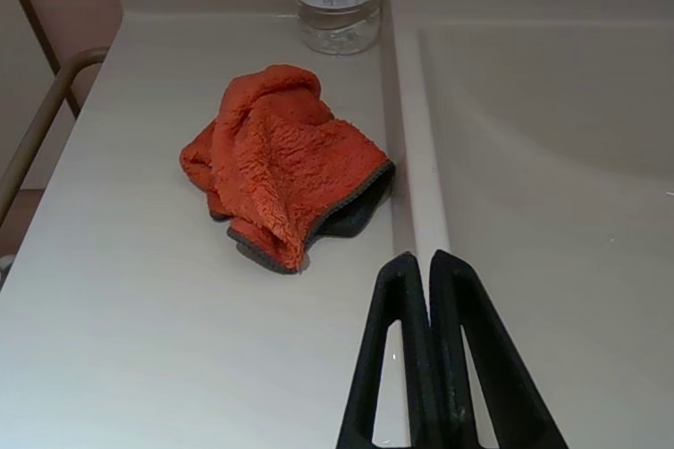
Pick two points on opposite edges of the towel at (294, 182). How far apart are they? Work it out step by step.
Actual size ≈ 10.2 cm
Edges: (220, 100), (343, 237)
Size in the image = √((343 − 220)² + (237 − 100)²) = 184 px
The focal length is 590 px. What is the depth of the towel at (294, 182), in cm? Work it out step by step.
Distance from the camera = focal length × actual size ÷ size in the image = 590 × 10.2 ÷ 184 = 32.7 cm
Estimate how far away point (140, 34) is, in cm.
49.4
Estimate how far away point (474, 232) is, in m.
0.384
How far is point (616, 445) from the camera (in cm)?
31.9
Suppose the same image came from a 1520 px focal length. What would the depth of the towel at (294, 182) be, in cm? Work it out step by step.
Distance from the camera = focal length × actual size ÷ size in the image = 1520 × 10.2 ÷ 184 = 84.3 cm
